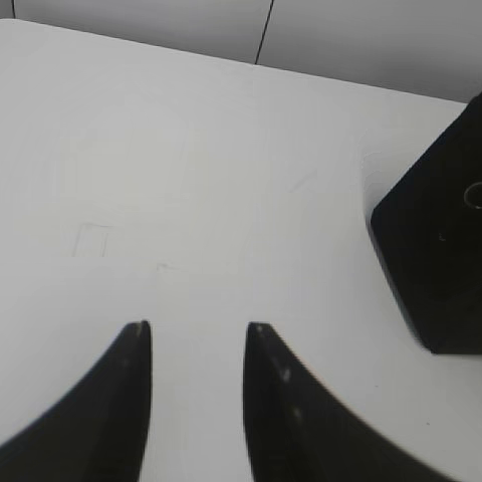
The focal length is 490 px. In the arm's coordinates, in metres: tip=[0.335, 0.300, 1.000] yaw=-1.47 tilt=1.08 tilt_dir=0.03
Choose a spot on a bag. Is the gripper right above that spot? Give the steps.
Bag: pixel (455, 242)
Going straight down, the gripper lands: below the picture
Gap right in the picture ≈ 0.221 m
Gap up in the picture ≈ 0.192 m
Picture right, in the arm's axes = (cos(yaw), sin(yaw)) = (cos(-1.47), sin(-1.47)) = (0.101, -0.995)
Picture up, in the arm's axes = (-sin(yaw), cos(yaw)) = (0.995, 0.101)
Move = gap right · picture right + gap up · picture up = 0.221 · (0.101, -0.995) + 0.192 · (0.995, 0.101) = (0.213, -0.201) m
Goal = tip + move = (0.335, 0.300) + (0.213, -0.201) = (0.548, 0.099) m
Distance to move = √(0.213² + (-0.201)²) = 0.293 m
Lined up (within 0.02 m)? 0.293 ≥ 0.02, so no
